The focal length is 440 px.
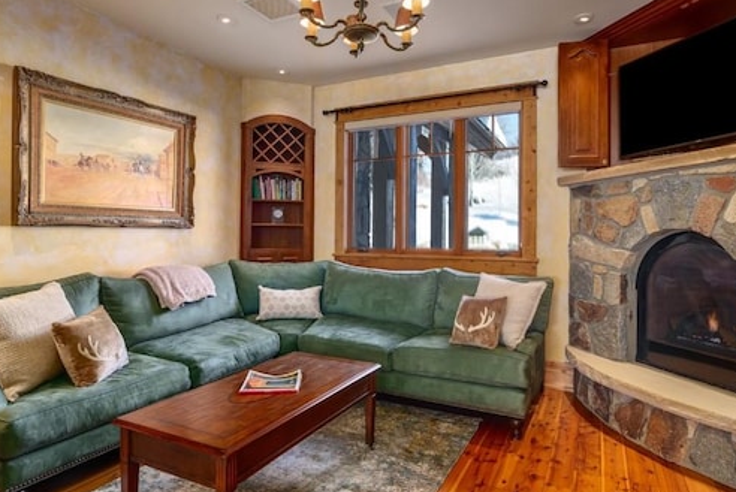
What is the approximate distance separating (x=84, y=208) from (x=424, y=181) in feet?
9.07

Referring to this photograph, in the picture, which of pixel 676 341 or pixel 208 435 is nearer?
pixel 208 435

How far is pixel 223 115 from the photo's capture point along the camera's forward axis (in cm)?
442

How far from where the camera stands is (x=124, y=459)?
190 cm

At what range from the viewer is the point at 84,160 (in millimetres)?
3307

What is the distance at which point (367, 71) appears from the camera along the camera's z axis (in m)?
4.17

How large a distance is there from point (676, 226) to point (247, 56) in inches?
142

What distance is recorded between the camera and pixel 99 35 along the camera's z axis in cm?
332

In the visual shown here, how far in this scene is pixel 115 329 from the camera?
2.69m

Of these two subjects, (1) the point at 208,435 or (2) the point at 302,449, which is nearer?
(1) the point at 208,435

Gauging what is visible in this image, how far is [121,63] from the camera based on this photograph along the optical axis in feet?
11.5

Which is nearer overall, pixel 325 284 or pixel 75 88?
pixel 75 88

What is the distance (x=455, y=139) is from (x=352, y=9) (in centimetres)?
148

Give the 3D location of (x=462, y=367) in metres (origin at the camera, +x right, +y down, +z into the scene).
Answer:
(0.62, 0.77, 2.81)

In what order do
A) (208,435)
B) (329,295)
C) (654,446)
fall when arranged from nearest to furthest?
(208,435)
(654,446)
(329,295)

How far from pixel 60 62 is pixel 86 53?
0.65 ft

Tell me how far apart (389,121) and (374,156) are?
400 mm

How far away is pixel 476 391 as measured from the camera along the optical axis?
279 cm

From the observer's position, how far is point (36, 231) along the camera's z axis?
308cm

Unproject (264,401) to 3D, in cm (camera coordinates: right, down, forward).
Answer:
(-46, 70, 207)

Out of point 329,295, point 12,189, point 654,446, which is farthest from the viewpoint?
point 329,295

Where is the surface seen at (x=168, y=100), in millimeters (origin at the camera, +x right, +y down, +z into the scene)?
(-1720, -1269, 3886)

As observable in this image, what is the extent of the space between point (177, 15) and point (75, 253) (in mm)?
1866
